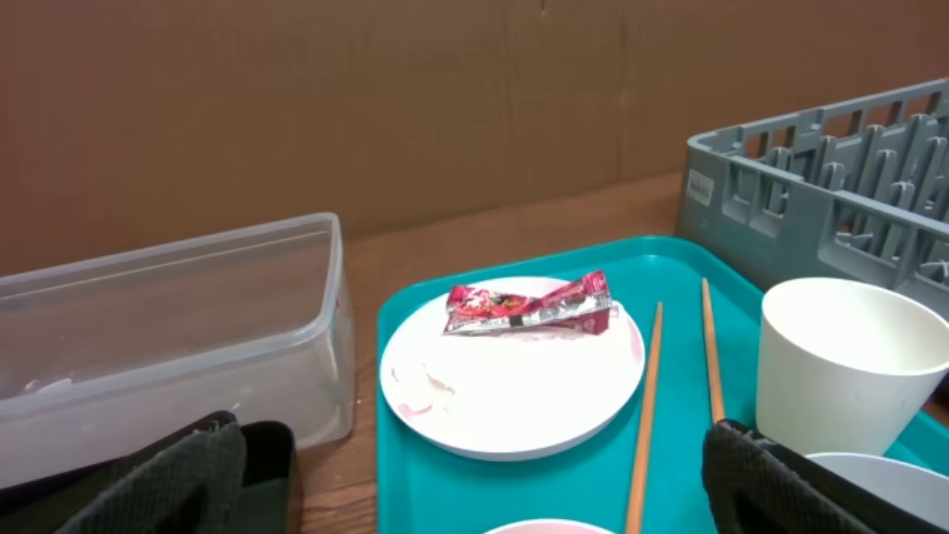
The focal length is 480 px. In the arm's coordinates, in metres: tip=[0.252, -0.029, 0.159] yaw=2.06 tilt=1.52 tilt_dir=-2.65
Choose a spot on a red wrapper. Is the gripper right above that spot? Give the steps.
Red wrapper: pixel (485, 312)
Going straight down, the gripper lands: below the image
Offset right in the image ≈ -0.009 m
Offset up in the image ≈ 0.253 m
Image right, in the arm's axes = (cos(yaw), sin(yaw)) = (cos(2.06), sin(2.06)) = (-0.470, 0.883)
Image up, in the arm's axes = (-sin(yaw), cos(yaw)) = (-0.883, -0.470)
Move = offset right × image right + offset up × image up = -0.009 × (-0.470, 0.883) + 0.253 × (-0.883, -0.470) = (-0.219, -0.127) m
Target = tip + move = (0.252, -0.029) + (-0.219, -0.127) = (0.033, -0.156) m
Distance to move = √((-0.219)² + (-0.127)²) = 0.253 m
Lined up (within 0.02 m)? 0.253 ≥ 0.02, so no
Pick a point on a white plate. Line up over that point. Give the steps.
White plate: pixel (541, 392)
Going straight down, the gripper lands: below the image
Offset right in the image ≈ 0.026 m
Offset up in the image ≈ 0.181 m
Image right, in the arm's axes = (cos(yaw), sin(yaw)) = (cos(2.06), sin(2.06)) = (-0.470, 0.883)
Image up, in the arm's axes = (-sin(yaw), cos(yaw)) = (-0.883, -0.470)
Move = offset right × image right + offset up × image up = 0.026 × (-0.470, 0.883) + 0.181 × (-0.883, -0.470) = (-0.172, -0.062) m
Target = tip + move = (0.252, -0.029) + (-0.172, -0.062) = (0.080, -0.091) m
Distance to move = √((-0.172)² + (-0.062)²) = 0.183 m
Lined up to begin with (within 0.02 m)? 0.183 ≥ 0.02, so no
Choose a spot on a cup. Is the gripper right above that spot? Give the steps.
Cup: pixel (854, 341)
Going straight down, the gripper lands: below the image
Offset right in the image ≈ 0.190 m
Offset up in the image ≈ 0.135 m
Image right, in the arm's axes = (cos(yaw), sin(yaw)) = (cos(2.06), sin(2.06)) = (-0.470, 0.883)
Image up, in the arm's axes = (-sin(yaw), cos(yaw)) = (-0.883, -0.470)
Move = offset right × image right + offset up × image up = 0.190 × (-0.470, 0.883) + 0.135 × (-0.883, -0.470) = (-0.209, 0.104) m
Target = tip + move = (0.252, -0.029) + (-0.209, 0.104) = (0.043, 0.075) m
Distance to move = √((-0.209)² + 0.104²) = 0.233 m
Lined up (within 0.02 m)? 0.233 ≥ 0.02, so no
